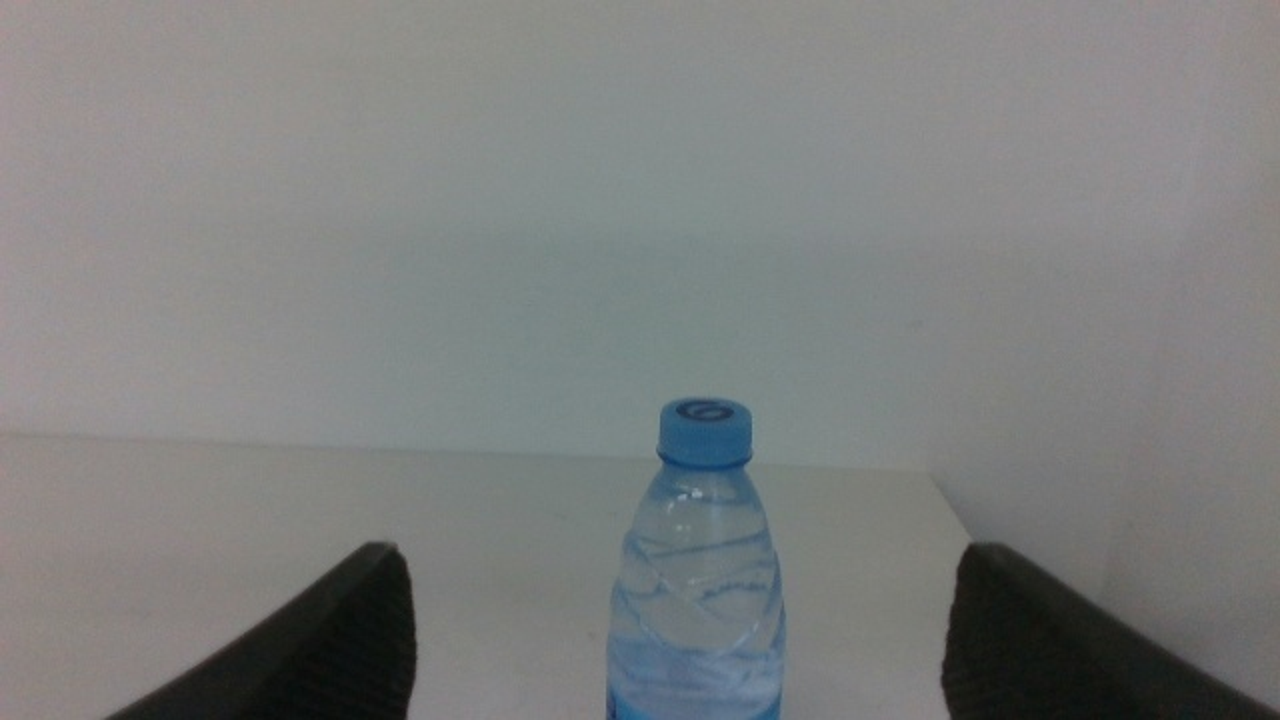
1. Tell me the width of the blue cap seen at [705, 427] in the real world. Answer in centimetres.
It's about 3.0 cm across.
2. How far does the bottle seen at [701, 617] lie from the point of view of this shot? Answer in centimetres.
29.7 cm.
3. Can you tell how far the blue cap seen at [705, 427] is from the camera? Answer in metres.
0.299 m, roughly.
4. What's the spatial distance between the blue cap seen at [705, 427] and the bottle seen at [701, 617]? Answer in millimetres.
Estimated: 62 mm.
